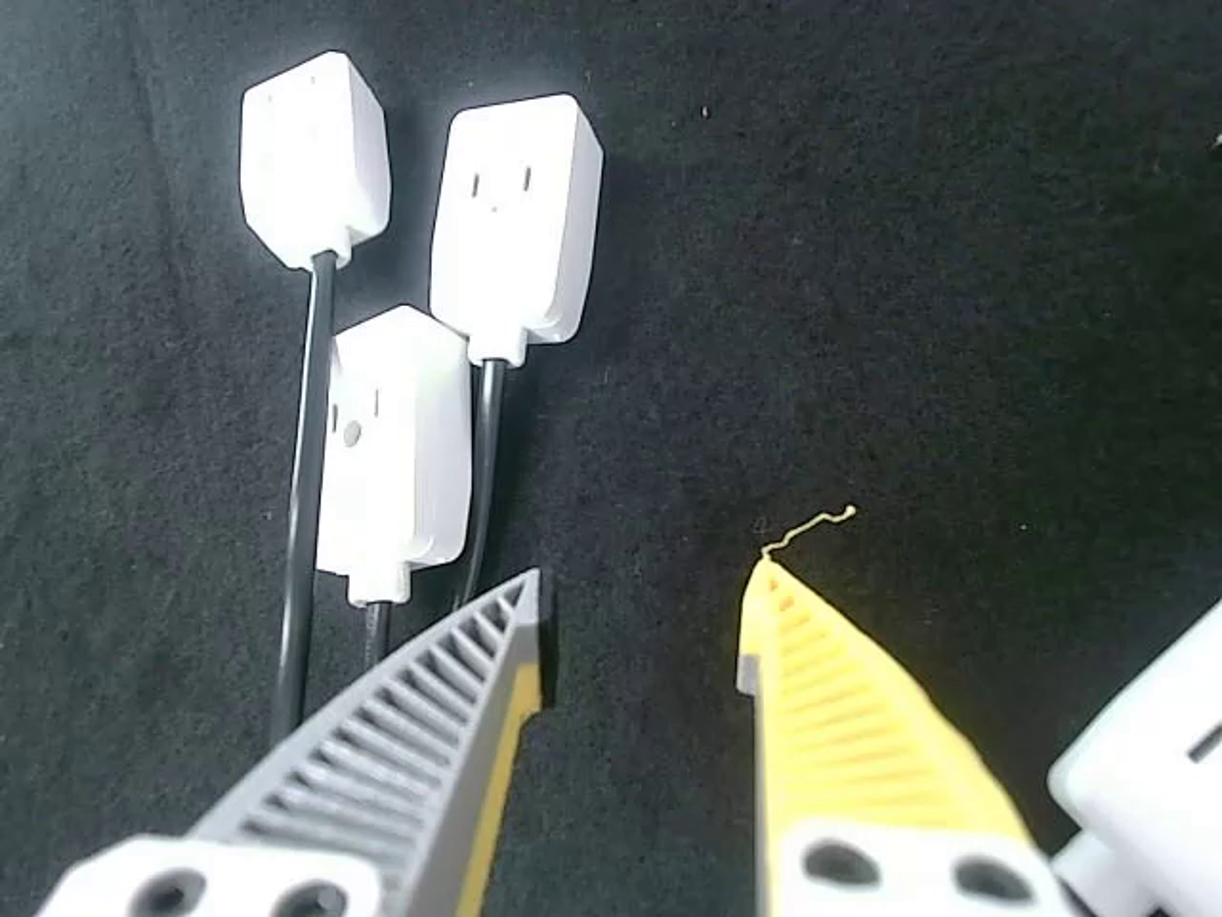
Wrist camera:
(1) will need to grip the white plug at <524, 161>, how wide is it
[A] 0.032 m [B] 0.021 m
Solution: A
